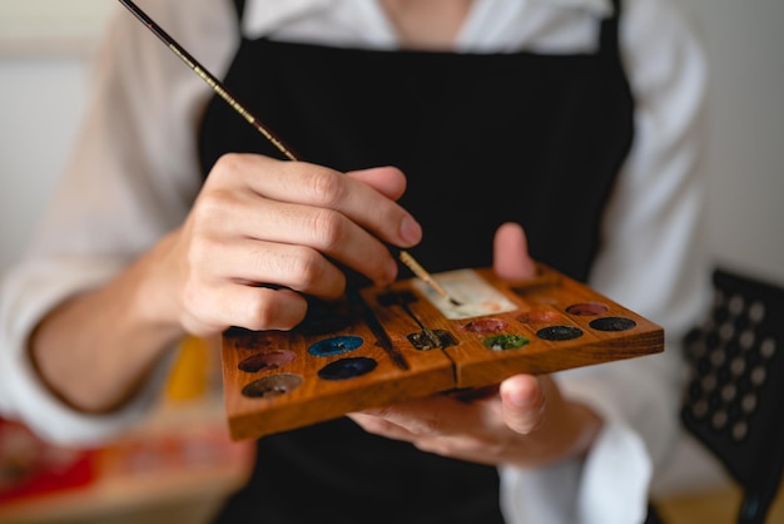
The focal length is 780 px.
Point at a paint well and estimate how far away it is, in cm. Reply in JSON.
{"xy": [347, 367], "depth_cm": 33.2}
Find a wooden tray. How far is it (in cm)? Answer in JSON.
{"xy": [421, 347], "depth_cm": 34.5}
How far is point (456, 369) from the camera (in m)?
0.33
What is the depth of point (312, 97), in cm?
50.9
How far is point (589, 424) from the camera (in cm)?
49.3
